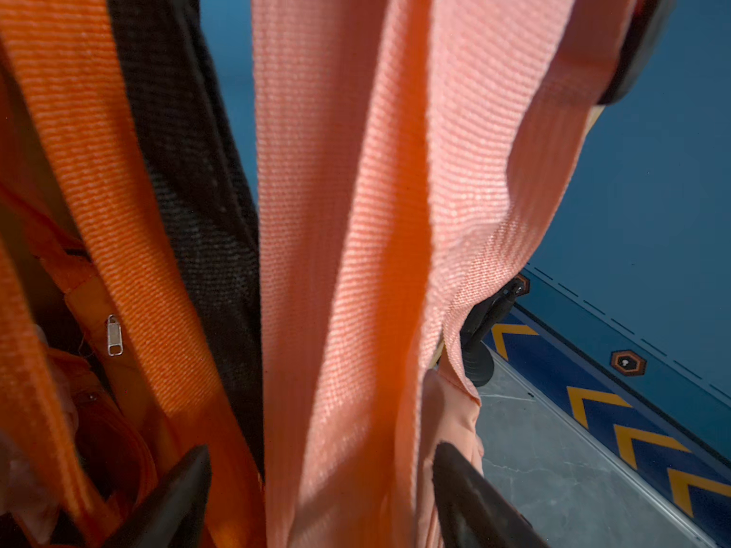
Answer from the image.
Horizontal side of the fingertips where the orange strap near column 55, row 36 appears: left
To reach the orange strap near column 55, row 36, the separate black strap near column 195, row 171 would have to move horizontally in the image, toward the left.
Sliding the separate black strap near column 195, row 171 over to the orange strap near column 55, row 36 would move it in the image in this vertical direction: up.
